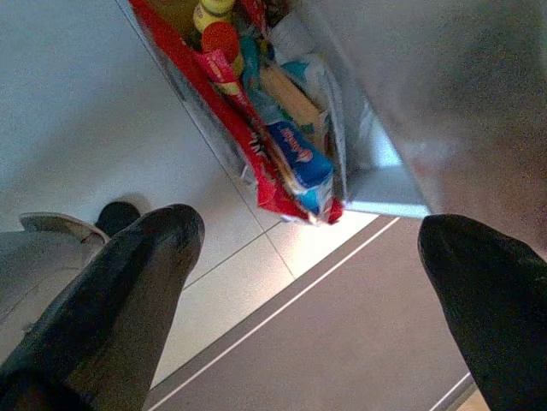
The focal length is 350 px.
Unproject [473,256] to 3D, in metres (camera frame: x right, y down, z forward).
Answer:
(0.045, 0.012, 0.078)

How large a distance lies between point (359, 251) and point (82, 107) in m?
0.584

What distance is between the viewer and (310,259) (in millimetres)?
721

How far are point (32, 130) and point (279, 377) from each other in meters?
0.634

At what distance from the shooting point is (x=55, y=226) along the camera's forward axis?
0.272 meters

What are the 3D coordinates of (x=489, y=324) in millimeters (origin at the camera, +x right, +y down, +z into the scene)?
(46, 26, 73)

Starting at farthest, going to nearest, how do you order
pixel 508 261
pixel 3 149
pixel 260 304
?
pixel 260 304 → pixel 3 149 → pixel 508 261

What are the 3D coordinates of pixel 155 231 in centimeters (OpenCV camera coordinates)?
(-2.6, 0.7, 7.7)

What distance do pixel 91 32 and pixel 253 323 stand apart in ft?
1.920

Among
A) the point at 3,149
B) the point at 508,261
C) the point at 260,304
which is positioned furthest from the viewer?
the point at 260,304

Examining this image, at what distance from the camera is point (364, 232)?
0.756 metres

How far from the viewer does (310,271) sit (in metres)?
0.726

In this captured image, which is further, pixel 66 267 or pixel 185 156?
pixel 185 156

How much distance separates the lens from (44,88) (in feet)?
1.744

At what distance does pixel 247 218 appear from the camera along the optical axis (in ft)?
2.192

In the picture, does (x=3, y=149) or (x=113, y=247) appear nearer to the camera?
(x=113, y=247)

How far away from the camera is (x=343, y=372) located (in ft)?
2.456

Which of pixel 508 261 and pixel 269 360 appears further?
pixel 269 360

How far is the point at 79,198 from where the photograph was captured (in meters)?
0.565

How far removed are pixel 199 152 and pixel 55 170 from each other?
0.229 metres

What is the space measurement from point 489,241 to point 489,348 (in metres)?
0.023

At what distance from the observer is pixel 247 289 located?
68.7 cm

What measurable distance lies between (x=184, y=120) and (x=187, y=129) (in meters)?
0.017
